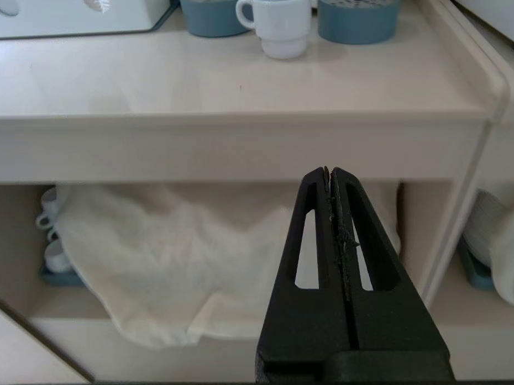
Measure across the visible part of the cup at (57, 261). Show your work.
Real span ~ 6.9 cm
Endpoints: (49, 244), (62, 272)
Span in the image = sqrt((62 - 49)**2 + (272 - 244)**2) = 31 px
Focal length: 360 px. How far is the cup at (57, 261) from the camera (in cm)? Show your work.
Depth = focal length * real span / span in the image = 360 * 6.9 / 31 = 80.1 cm
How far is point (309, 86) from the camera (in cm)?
42.4
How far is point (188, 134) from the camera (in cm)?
40.9
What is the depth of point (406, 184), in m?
0.688
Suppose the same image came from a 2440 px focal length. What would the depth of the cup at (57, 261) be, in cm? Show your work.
Depth = focal length * real span / span in the image = 2440 * 6.9 / 31 = 543.1 cm
